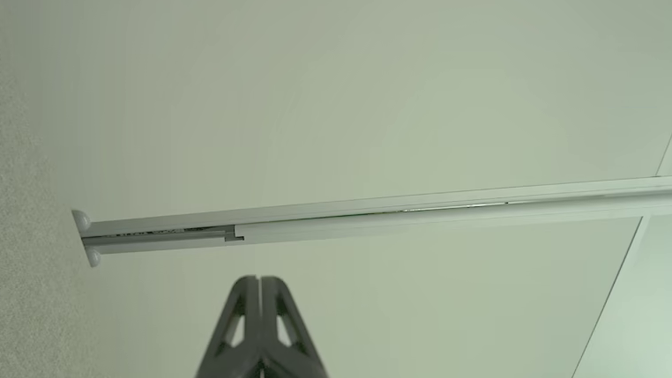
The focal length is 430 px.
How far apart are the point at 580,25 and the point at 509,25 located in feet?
0.309

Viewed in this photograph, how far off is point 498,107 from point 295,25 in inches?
11.83

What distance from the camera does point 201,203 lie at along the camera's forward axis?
2.176ft

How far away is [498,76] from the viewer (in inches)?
24.95

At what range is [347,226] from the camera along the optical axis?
0.662m

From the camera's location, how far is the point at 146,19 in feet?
1.792

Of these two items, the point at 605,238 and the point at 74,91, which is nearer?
the point at 74,91

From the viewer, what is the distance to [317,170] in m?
0.661

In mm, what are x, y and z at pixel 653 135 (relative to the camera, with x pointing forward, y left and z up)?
(710, -460, 77)

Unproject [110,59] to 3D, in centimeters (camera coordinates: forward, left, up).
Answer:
(55.5, 30.1, 17.5)

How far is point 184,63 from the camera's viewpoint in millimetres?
575

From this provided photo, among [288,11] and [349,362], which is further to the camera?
[349,362]

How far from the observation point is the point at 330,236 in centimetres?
66.3

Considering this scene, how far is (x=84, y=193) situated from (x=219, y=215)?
21.3 cm

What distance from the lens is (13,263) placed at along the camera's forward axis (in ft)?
0.764

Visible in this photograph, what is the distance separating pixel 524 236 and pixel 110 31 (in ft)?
2.237

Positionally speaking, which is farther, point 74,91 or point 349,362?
point 349,362

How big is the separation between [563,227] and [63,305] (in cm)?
71.8

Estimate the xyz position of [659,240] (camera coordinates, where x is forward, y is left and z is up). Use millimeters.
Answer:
(809, -544, -91)

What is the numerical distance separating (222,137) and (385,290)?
37.7cm

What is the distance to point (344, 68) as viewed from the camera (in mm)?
606
